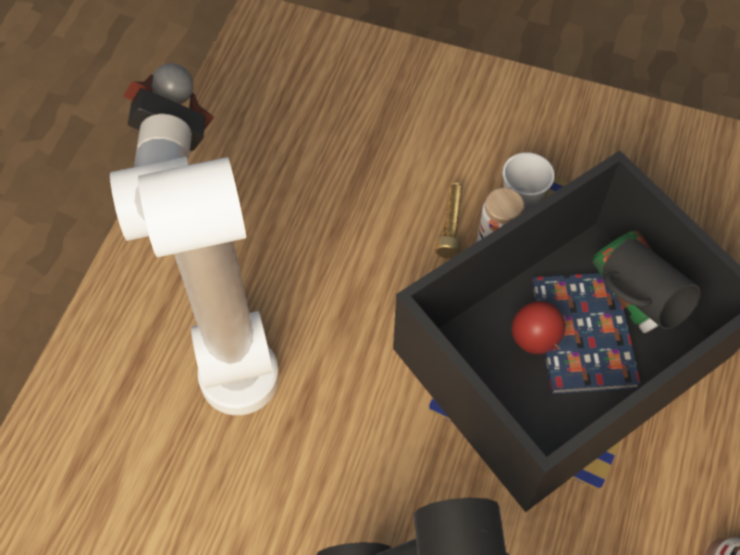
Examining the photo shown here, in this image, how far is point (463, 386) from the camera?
4.216 feet

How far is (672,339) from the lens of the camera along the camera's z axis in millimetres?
1473

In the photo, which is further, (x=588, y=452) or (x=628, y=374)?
(x=628, y=374)

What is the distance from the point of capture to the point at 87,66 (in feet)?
9.309

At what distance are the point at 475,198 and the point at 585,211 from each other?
0.186 m

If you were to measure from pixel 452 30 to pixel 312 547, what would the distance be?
1938 millimetres

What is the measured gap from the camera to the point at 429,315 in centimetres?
141.7

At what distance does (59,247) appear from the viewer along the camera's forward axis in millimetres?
2545

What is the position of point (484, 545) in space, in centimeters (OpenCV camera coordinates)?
(11.1, 26.0, 97.1)

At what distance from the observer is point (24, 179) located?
8.681 ft

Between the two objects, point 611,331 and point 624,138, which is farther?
point 624,138

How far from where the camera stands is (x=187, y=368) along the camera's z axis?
1.452 meters

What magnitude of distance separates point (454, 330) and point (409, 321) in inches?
6.44

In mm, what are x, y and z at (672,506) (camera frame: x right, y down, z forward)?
(409, 310, 1356)

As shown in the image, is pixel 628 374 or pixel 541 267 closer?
pixel 628 374

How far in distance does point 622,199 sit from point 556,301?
17.8 cm

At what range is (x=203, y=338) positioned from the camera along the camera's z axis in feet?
4.161
